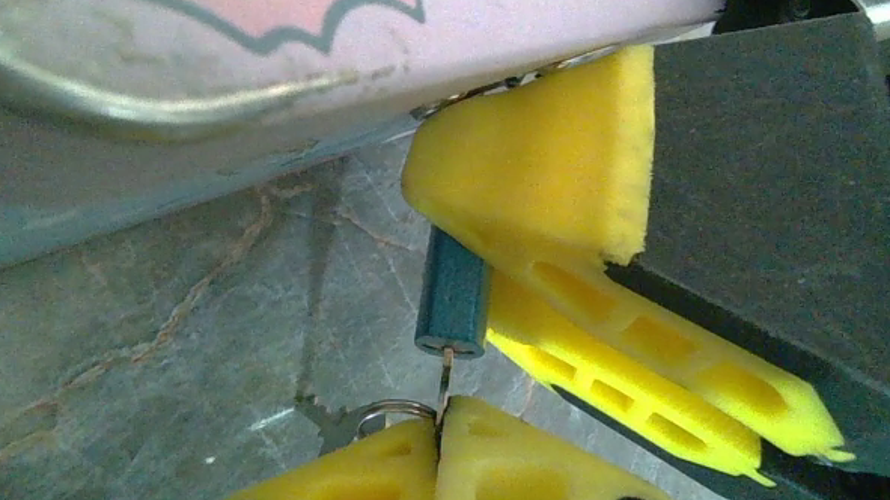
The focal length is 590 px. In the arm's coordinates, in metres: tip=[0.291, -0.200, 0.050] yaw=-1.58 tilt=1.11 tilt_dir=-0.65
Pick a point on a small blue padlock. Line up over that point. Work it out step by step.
Small blue padlock: pixel (454, 294)
Where the gripper would land: (438, 433)
Error right in the picture ≈ -0.007 m, ignoring height (the point only appears right of the landing spot because of the viewpoint)
Error up in the picture ≈ 0.019 m
Picture right, in the arm's axes = (cos(yaw), sin(yaw)) = (cos(-1.58), sin(-1.58)) = (-0.009, -1.000)
Picture up, in the arm's axes = (-sin(yaw), cos(yaw)) = (1.000, -0.009)
Move = error right × picture right + error up × picture up = -0.007 × (-0.009, -1.000) + 0.019 × (1.000, -0.009) = (0.019, 0.007) m
New position = tip + move = (0.291, -0.200) + (0.019, 0.007) = (0.310, -0.193) m
Distance to move = √(0.019² + 0.007²) = 0.02025 m
Lined up before moving (within 0.02 m)? 0.02025 ≥ 0.02, so no
